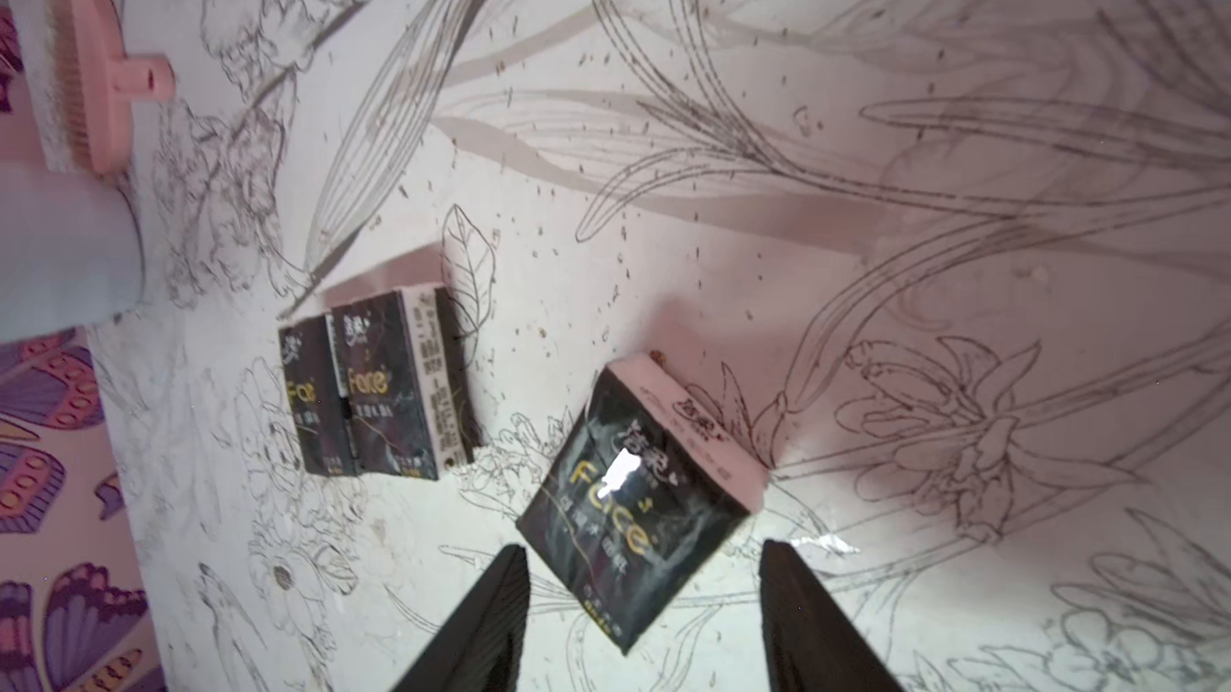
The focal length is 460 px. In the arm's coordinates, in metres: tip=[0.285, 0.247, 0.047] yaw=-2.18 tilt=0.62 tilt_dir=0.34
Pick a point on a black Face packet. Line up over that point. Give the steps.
Black Face packet: pixel (653, 483)
Going straight down, the gripper lands at: (676, 535)
Offset right in the image ≈ -0.007 m
Offset up in the image ≈ 0.010 m
Image right, in the arm's axes = (cos(yaw), sin(yaw)) = (cos(-2.18), sin(-2.18)) = (-0.572, -0.820)
Image up, in the arm's axes = (-sin(yaw), cos(yaw)) = (0.820, -0.572)
Move = offset right × image right + offset up × image up = -0.007 × (-0.572, -0.820) + 0.010 × (0.820, -0.572) = (0.012, 0.000) m
Target = tip + move = (0.285, 0.247) + (0.012, 0.000) = (0.297, 0.247) m
Length of the move = √(0.012² + 0.000²) = 0.012 m
Lined up already (within 0.02 m)? 0.012 < 0.02, so yes
